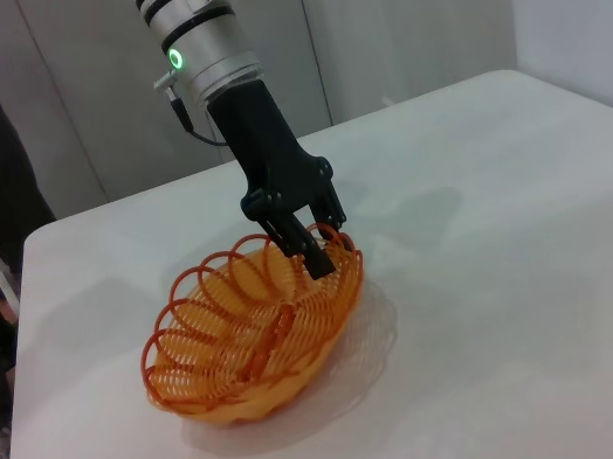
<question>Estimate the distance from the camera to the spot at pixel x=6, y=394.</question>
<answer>5.6 ft</answer>
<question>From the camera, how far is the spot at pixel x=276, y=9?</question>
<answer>6.3 ft</answer>
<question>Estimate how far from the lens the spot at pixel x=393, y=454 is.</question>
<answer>1.3 ft</answer>
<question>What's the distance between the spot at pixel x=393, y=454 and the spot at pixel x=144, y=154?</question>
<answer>5.8 ft</answer>
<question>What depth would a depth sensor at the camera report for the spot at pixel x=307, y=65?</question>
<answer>6.6 ft</answer>
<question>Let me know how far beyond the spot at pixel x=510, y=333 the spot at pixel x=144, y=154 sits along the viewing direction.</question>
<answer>5.3 ft</answer>
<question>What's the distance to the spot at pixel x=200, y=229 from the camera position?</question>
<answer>2.2 ft</answer>
